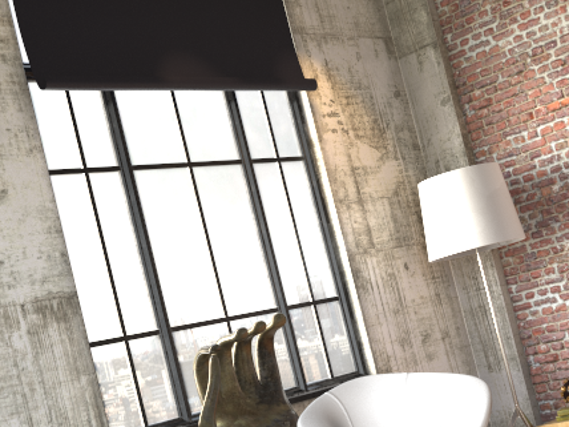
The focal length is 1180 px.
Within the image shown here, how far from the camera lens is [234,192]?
26.2 feet

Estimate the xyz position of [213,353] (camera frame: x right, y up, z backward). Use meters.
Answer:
(-0.39, -0.76, -6.42)

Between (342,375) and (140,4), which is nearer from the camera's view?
(140,4)

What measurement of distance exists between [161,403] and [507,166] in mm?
3584

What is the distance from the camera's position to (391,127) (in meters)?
9.35

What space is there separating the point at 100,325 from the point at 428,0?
413cm

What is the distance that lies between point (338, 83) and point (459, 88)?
1.05 metres

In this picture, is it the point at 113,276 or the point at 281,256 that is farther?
the point at 281,256

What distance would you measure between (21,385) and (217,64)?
9.20 feet

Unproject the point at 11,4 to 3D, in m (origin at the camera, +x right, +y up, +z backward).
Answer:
(-1.61, 1.23, -6.98)

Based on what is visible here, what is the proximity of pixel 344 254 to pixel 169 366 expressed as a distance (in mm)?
1925

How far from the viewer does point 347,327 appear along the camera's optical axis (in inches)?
333

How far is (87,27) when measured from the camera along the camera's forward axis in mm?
7220

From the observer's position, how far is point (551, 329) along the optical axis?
9.03 metres

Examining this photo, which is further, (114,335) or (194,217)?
(194,217)

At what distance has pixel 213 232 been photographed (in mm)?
7723

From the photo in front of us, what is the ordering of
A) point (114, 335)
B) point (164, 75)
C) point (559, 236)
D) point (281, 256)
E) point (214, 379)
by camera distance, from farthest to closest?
point (559, 236) → point (281, 256) → point (164, 75) → point (114, 335) → point (214, 379)

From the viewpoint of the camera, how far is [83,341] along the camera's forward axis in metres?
6.54

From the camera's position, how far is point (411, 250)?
359 inches

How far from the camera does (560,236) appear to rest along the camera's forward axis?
29.4 feet

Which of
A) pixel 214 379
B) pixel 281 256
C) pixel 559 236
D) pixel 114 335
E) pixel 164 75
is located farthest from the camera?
pixel 559 236

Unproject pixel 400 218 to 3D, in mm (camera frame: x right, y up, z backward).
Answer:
(873, -48, -9122)

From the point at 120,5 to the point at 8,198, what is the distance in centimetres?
167
